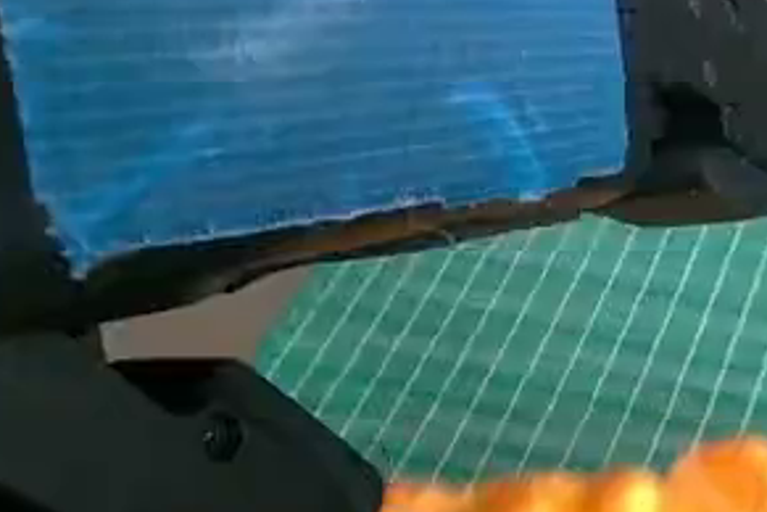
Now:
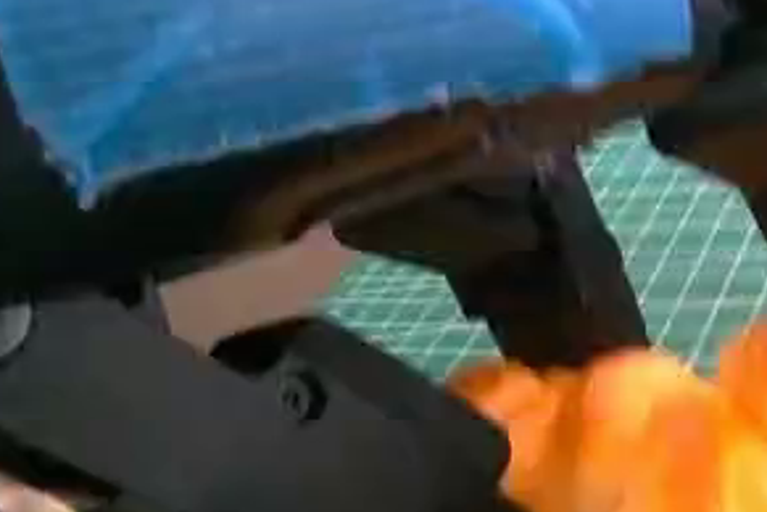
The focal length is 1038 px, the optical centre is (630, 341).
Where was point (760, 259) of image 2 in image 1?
[720, 327]
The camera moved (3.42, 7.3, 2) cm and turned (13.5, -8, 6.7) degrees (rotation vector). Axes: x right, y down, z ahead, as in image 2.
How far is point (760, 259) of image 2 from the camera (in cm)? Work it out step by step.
Same point in image 1: (720, 327)
Lens distortion: small
With the camera's turn undone = (720, 327) rotated by (-13.5, 8, -6.7) degrees = (886, 558)
Shift in y = 558 - 259 = 299 px
Pixels from centre = 558 - 341 = 217 px
Depth = (focal length × move down - pixels from centre × move ahead) / shift = (1038 × 7.3 - 217 × 2) / 299 = (7577.4 - 434) / 299 = 7143.4 / 299 = 23.9 cm
